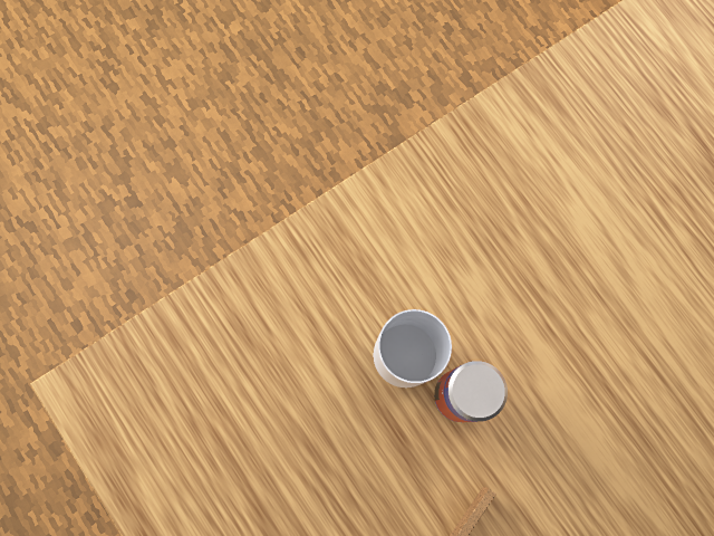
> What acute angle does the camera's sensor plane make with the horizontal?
roughly 12°
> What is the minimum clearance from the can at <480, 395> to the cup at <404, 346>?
roughly 0.010 metres
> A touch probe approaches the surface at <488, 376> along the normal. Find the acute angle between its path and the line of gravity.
roughly 0°
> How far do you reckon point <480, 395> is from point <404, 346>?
roughly 0.153 metres
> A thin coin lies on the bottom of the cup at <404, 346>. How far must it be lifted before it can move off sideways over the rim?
roughly 0.108 metres
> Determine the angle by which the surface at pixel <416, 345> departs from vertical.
roughly 90°
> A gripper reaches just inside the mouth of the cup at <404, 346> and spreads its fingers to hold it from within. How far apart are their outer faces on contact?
roughly 0.079 metres
